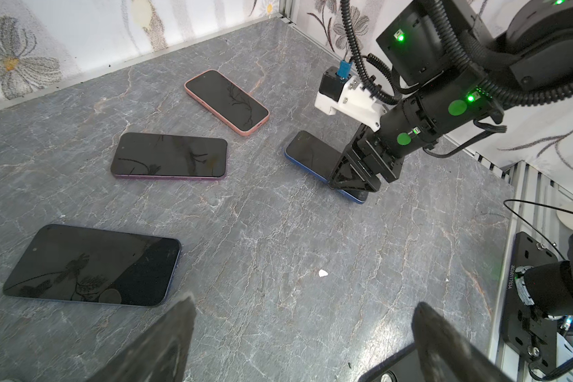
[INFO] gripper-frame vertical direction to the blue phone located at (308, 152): down
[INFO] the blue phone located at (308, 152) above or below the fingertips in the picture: above
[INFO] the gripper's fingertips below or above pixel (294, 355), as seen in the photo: above
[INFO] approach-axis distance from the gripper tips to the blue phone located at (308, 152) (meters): 0.287
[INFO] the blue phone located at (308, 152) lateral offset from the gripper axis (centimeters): 1.2 to the right
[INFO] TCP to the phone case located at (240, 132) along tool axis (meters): 0.319
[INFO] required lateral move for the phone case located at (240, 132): left
